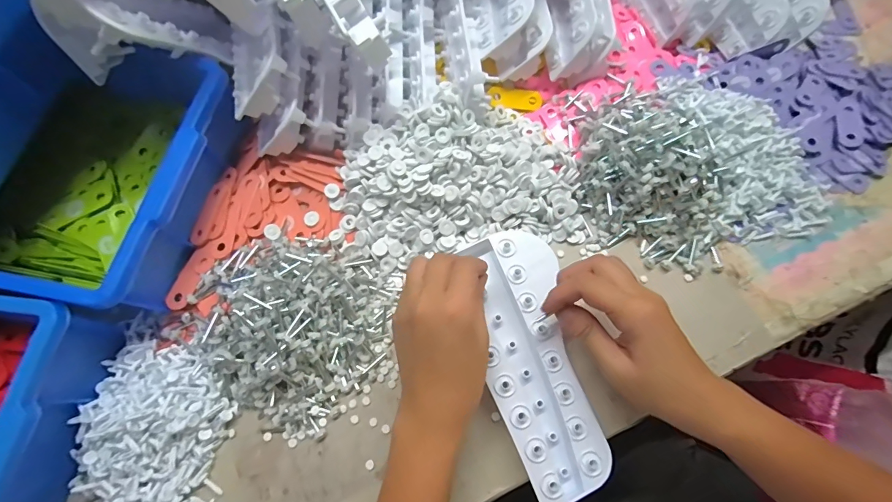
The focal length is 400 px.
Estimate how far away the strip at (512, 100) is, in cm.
45.6
